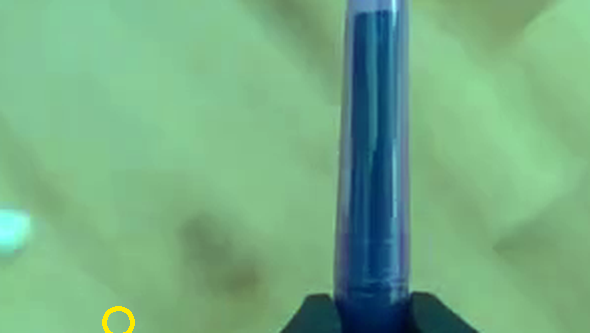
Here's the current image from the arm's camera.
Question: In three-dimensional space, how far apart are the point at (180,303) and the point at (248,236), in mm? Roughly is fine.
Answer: 30 millimetres.

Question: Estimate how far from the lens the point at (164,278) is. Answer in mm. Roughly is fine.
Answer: 205 millimetres.

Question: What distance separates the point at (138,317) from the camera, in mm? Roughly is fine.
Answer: 203 millimetres.

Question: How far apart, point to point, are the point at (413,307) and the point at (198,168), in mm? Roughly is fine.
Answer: 127 millimetres.

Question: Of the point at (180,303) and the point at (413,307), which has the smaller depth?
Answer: The point at (413,307).

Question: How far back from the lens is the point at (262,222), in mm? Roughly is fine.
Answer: 209 millimetres.

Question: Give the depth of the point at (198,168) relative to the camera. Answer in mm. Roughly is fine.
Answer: 211 millimetres.

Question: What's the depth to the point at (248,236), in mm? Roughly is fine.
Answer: 208 millimetres.

